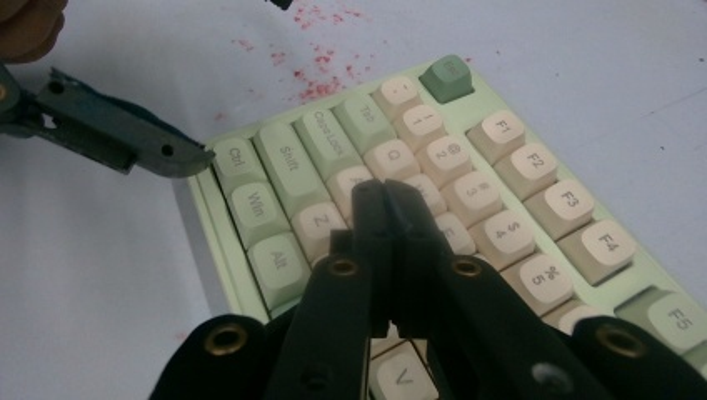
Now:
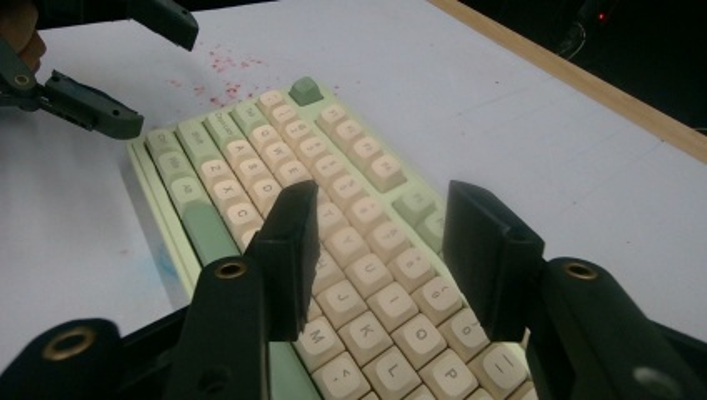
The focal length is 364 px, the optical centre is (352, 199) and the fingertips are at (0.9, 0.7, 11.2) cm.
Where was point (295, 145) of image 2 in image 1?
[445, 183]
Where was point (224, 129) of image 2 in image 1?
[328, 142]
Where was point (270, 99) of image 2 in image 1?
[398, 91]
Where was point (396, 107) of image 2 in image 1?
[558, 97]
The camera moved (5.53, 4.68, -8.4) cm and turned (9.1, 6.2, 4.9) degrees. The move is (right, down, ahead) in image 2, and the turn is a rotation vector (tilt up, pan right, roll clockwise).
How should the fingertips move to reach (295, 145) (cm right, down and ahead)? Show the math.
Same point in image 1: (445, 183)
Lens distortion: small
Without the rotation = (445, 183) rotated by (-9.1, -6.2, -4.9) degrees = (405, 235)
Disparity in x = 405 − 295 = 110 px
Pixels from centre = 405 − 352 = 53 px
Depth = (focal length × move right − pixels from centre × move ahead) / disparity = (364 × 5.53 − 53 × (-8.4)) / 110 = (2012.92 − (-445.2)) / 110 = 2458.12 / 110 = 22.3 cm
Right of the camera = (x − centre x) × depth / focal length = (295 − 352) × 22.3 / 364 = -3.5 cm
Down from the camera = (y − centre y) × depth / focal length = (145 − 199) × 22.3 / 364 = -3.3 cm
Offset = (right, down, depth) − fingertips = (-3.5, -3.3, 22.3) − (0.9, 0.7, 11.2) = (-4.4, -4.0, 11.1) cm
Between the fingers? no
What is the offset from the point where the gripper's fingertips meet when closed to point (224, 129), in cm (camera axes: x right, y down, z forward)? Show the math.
Same point in image 1: (328, 142)
Lens distortion: small
Without the rotation = (328, 142) rotated by (-9.1, -6.2, -4.9) degrees = (286, 204)
Disparity in y = 204 − 129 = 75 px
Pixels from centre = 204 − 199 = 5 px
Depth = (focal length × move down − pixels from centre × move ahead) / disparity = (364 × 4.68 − 5 × (-8.4)) / 75 = (1703.52 − (-42)) / 75 = 1745.52 / 75 = 23.3 cm
Right of the camera = (x − centre x) × depth / focal length = (224 − 352) × 23.3 / 364 = -8.2 cm
Down from the camera = (y − centre y) × depth / focal length = (129 − 199) × 23.3 / 364 = -4.5 cm
Offset = (right, down, depth) − fingertips = (-8.2, -4.5, 23.3) − (0.9, 0.7, 11.2) = (-9.1, -5.2, 12.1) cm
Between the fingers? no
